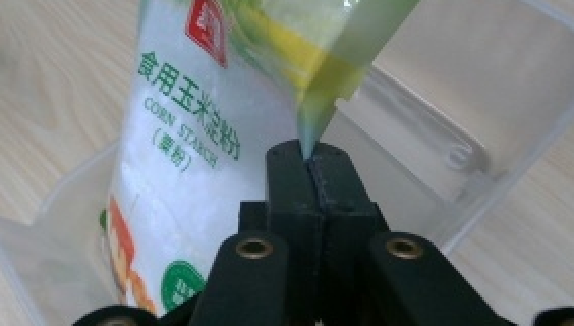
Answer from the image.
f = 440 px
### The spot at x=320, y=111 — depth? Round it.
11 cm, roughly.

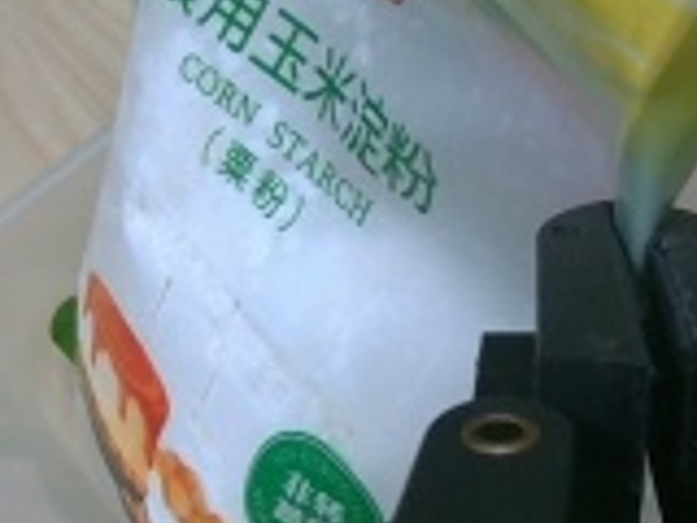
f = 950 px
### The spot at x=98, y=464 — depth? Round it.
24 cm, roughly.

